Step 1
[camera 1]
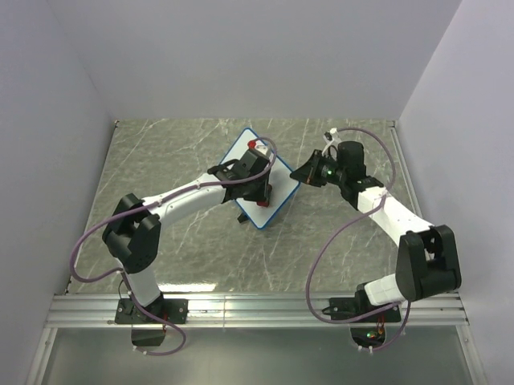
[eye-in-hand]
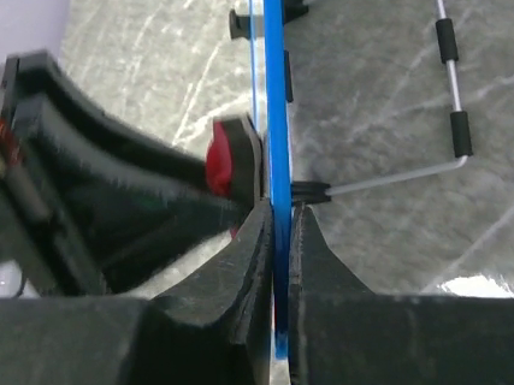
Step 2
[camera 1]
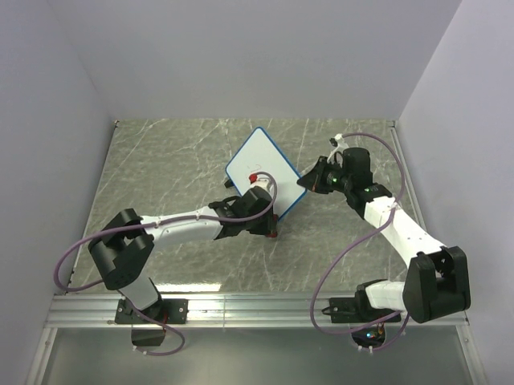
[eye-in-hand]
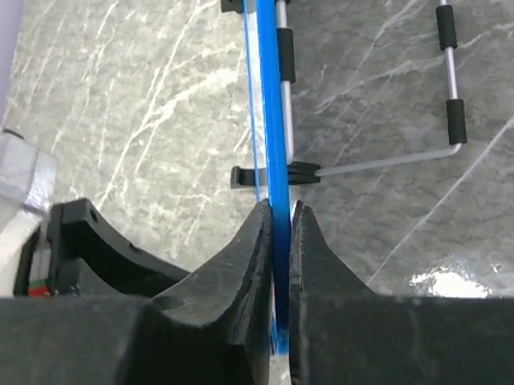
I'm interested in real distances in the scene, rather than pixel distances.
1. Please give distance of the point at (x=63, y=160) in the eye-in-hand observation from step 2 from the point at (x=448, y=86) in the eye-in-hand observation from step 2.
Approximately 48.2 centimetres
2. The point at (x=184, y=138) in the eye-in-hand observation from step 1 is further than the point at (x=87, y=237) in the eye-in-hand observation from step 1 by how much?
Approximately 26.2 centimetres
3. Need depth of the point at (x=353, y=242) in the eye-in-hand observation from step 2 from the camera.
Approximately 32.1 centimetres
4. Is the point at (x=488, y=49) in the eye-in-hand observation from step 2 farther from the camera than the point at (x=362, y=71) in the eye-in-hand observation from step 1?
No
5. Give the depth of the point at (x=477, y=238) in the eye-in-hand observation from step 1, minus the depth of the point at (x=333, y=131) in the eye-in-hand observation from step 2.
-7.0 centimetres
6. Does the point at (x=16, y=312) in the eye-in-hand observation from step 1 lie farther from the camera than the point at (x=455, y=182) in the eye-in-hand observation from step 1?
No
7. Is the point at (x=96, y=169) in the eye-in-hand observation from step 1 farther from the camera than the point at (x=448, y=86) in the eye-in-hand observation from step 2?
No
